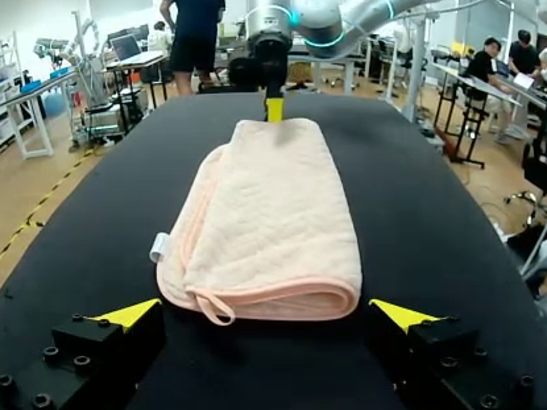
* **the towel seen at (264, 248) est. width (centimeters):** 19.7
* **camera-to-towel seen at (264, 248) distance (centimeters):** 25.6
